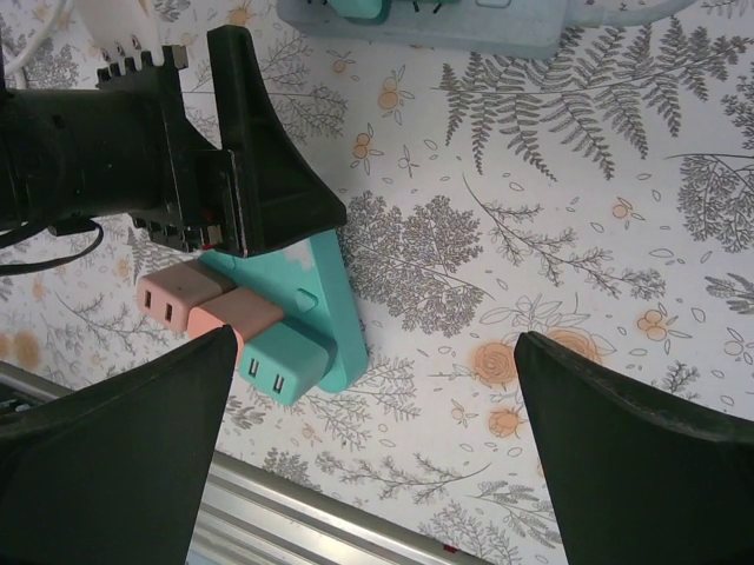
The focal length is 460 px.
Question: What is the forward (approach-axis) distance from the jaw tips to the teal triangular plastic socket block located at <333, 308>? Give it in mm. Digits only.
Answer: 93

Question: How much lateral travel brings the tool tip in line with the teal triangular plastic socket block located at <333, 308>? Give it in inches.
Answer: left 1.1

